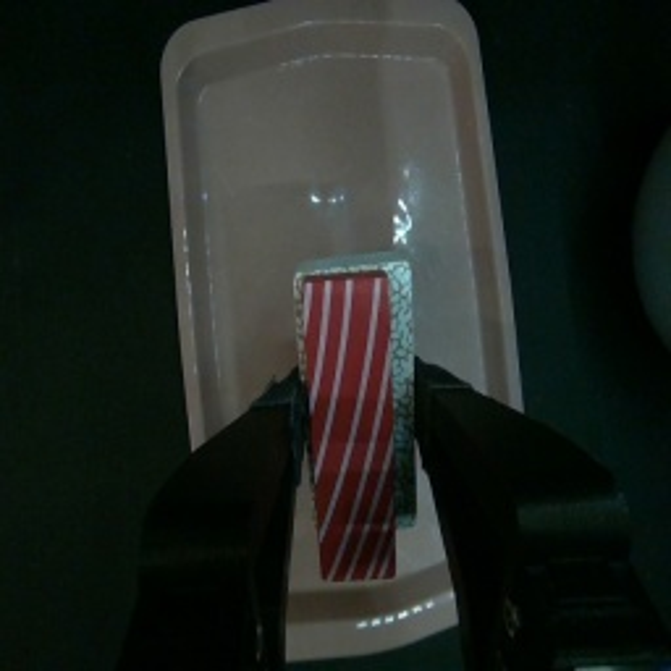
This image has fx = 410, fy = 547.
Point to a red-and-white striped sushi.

[355, 423]

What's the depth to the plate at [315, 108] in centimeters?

22.2 cm

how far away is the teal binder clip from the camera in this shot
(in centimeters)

no teal binder clip visible

